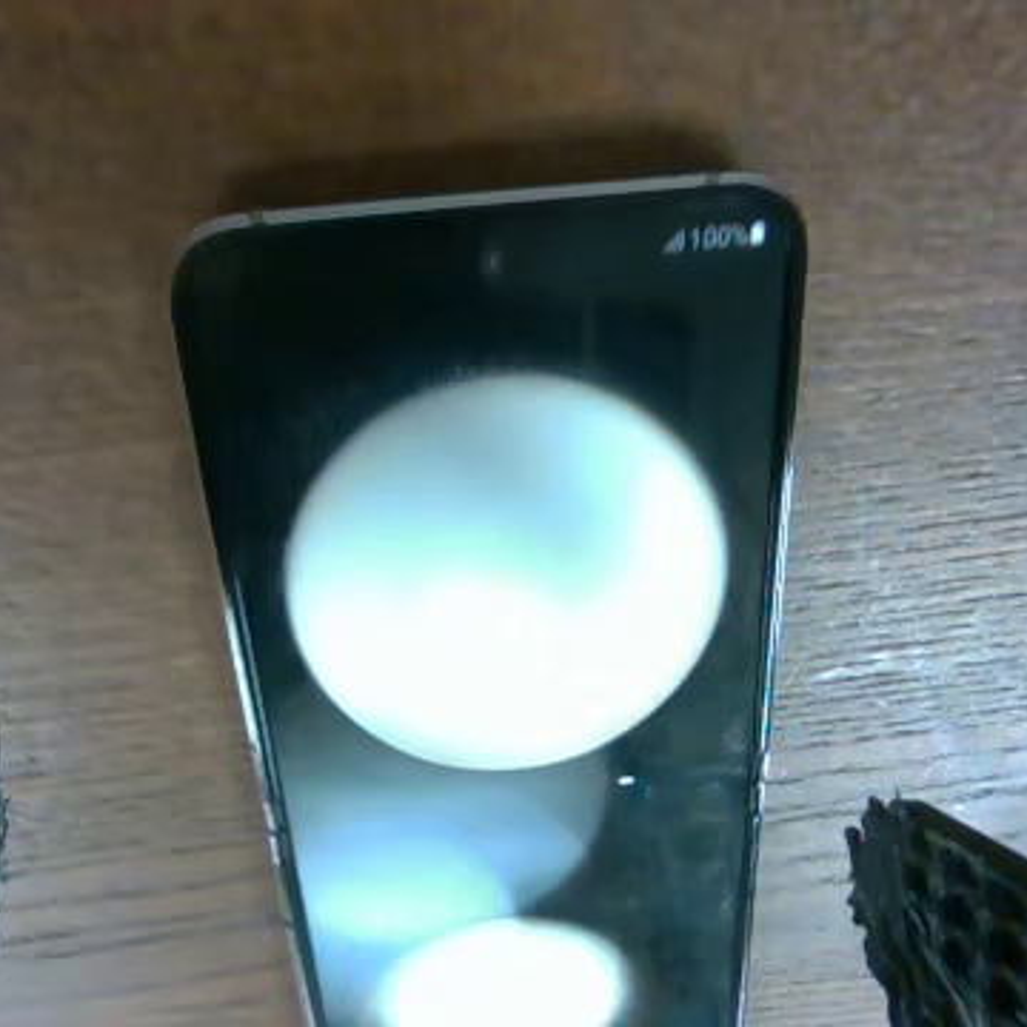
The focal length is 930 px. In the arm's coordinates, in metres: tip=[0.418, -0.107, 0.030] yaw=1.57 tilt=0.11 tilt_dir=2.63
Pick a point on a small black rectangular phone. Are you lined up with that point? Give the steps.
Small black rectangular phone: at (492, 366)
Where the gripper would land: (426, 685)
Gap right in the image ~ 0.007 m
Gap up in the image ~ 0.043 m
Image right, in the arm's axes = (cos(yaw), sin(yaw)) = (cos(1.57), sin(1.57)) = (0.001, 1.000)
Image up, in the arm's axes = (-sin(yaw), cos(yaw)) = (-1.000, 0.001)
Move = gap right * image right + gap up * image up = 0.007 * (0.001, 1.000) + 0.043 * (-1.000, 0.001) = (-0.043, 0.007) m
Goal = tip + move = (0.418, -0.107) + (-0.043, 0.007) = (0.375, -0.100) m
Distance to move = sqrt((-0.043)**2 + 0.007**2) = 0.044 m
Lined up (within 0.02 m)? 0.044 >= 0.02, so no
